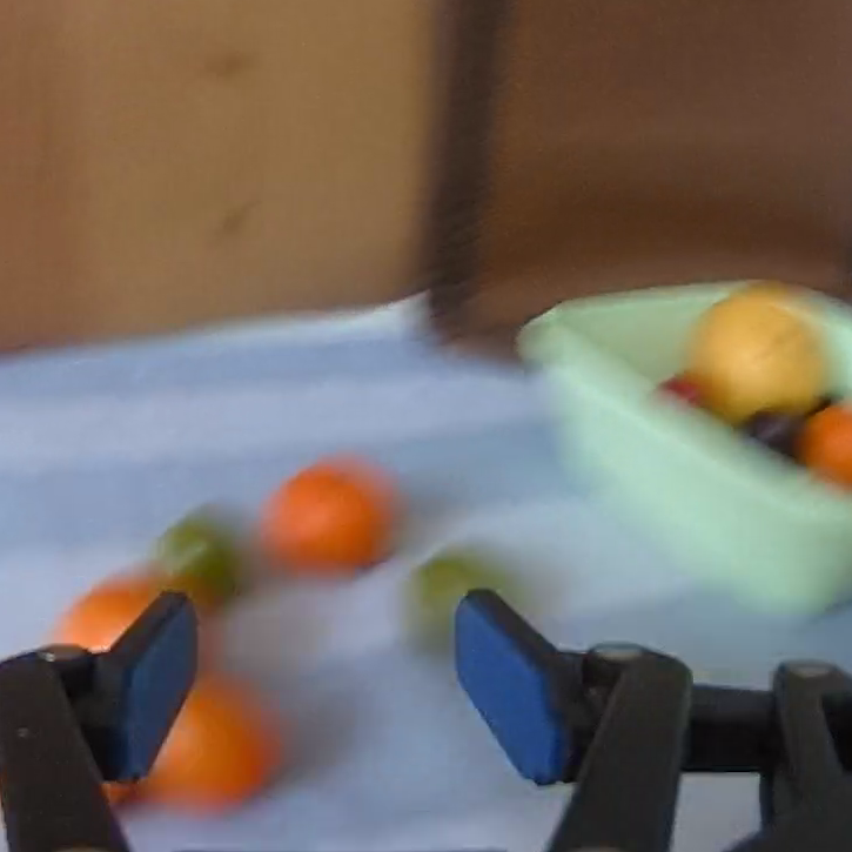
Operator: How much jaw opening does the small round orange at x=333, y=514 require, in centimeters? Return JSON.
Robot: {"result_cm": 4.1}
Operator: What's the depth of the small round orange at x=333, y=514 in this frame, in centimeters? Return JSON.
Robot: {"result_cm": 26.2}
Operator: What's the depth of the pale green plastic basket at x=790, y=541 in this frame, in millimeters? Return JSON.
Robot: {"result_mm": 235}
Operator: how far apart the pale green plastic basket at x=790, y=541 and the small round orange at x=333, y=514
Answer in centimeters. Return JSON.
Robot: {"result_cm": 13.9}
